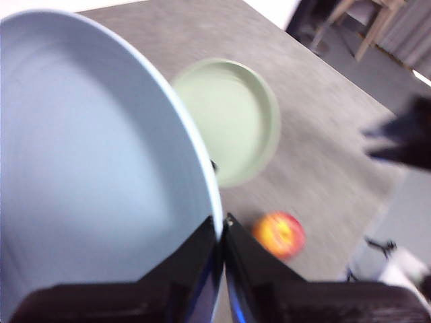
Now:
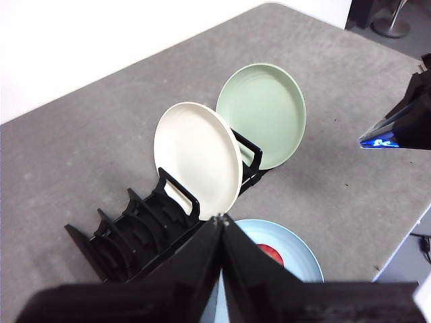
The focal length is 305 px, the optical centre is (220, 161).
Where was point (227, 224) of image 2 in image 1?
on the gripper
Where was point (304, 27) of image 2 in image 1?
[256, 26]
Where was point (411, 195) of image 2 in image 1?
[355, 229]
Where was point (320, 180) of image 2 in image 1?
[271, 204]
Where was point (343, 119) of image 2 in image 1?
[293, 137]
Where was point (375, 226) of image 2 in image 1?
[324, 263]
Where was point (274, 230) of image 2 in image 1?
hidden
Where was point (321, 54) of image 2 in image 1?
[273, 60]
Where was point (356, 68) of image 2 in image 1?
[305, 84]
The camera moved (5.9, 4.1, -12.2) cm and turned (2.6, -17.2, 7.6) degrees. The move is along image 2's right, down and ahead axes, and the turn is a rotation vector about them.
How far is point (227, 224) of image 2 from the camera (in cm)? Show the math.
Match in image 1: it moves with the camera, so can't triangulate
Depth by eye ≈ 11.8 cm
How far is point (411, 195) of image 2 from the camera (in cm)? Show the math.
Match in image 1: (355, 229)
Lens distortion: small
Corrected for the turn = (355, 229) rotated by (-2.6, 17.2, -7.6) degrees = (500, 231)
Shift in x = 500 - 411 = 89 px
Pixels from centre = 500 - 220 = 280 px
Depth = (focal length * move right - pixels from centre * move ahead) / shift = (305 * 5.9 - 280 * (-12.2)) / 89 = (1799.5 - (-3416)) / 89 = 5215.5 / 89 = 58.6 cm
